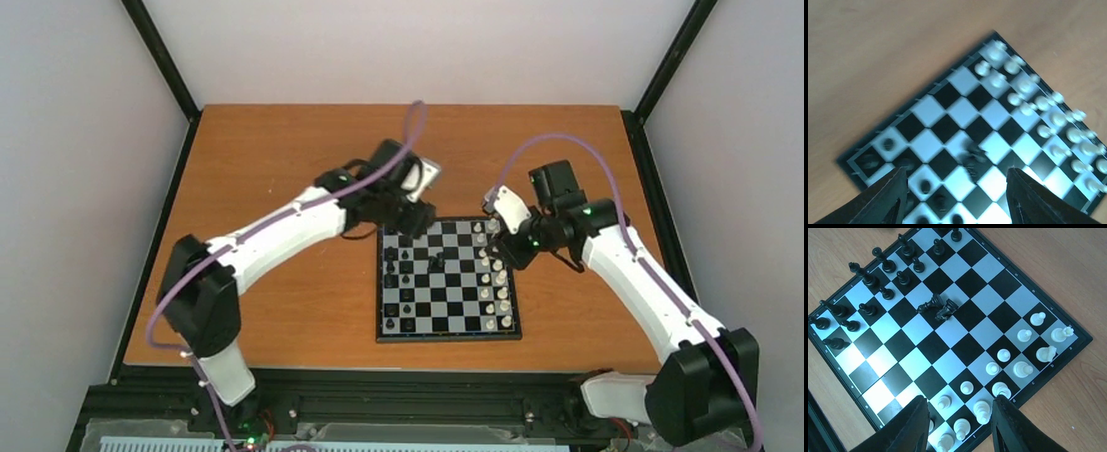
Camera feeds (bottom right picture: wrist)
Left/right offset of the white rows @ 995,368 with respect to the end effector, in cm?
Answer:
Roughly 4.2 cm to the right for the white rows @ 995,368.
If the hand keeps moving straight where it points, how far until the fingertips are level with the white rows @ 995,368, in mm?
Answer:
It's 113 mm.
